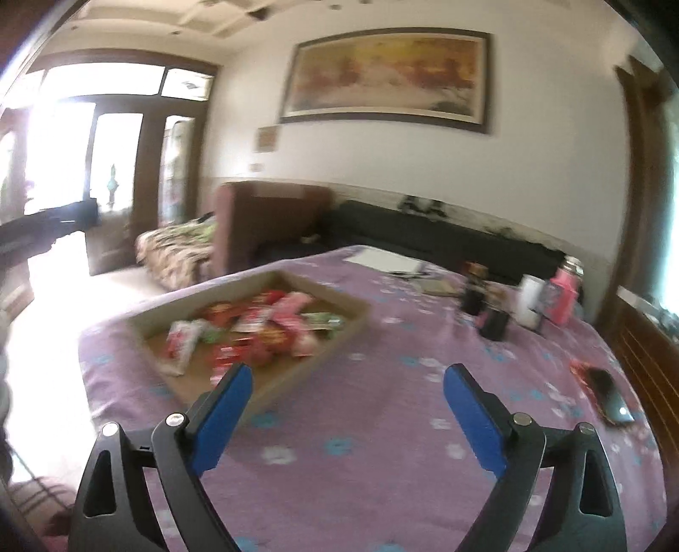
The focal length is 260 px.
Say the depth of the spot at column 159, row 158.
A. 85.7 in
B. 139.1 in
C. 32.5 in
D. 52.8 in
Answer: A
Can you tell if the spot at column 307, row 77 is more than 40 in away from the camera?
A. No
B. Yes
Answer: B
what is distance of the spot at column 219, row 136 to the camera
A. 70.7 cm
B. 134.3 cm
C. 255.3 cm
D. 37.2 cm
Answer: C
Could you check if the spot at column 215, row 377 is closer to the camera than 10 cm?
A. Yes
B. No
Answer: B
